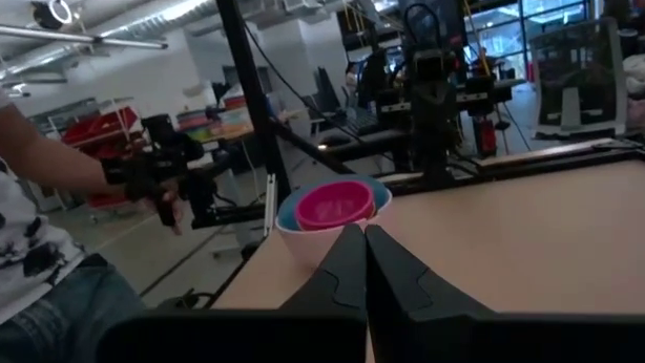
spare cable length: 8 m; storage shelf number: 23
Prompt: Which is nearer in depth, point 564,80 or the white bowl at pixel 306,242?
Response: the white bowl at pixel 306,242

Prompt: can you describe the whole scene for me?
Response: a black two-fingered gripper reaches over a light tan tabletop toward a stack of colorful bowls near the table's edge. a person in a patterned shirt and jeans is partly visible on the left, next to some black equipment. behind them is a cluttered indoor workspace with chairs, shelves, exposed ducts and big windows.

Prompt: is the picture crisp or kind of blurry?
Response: a bit soft and blurry

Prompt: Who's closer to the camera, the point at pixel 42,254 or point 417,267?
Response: point 417,267

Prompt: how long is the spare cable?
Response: the spare cable is 8 m long.

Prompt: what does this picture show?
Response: a black gripper points at some nested bowls on a table in a workshop-like room, with someone standing or sitting off to the left.

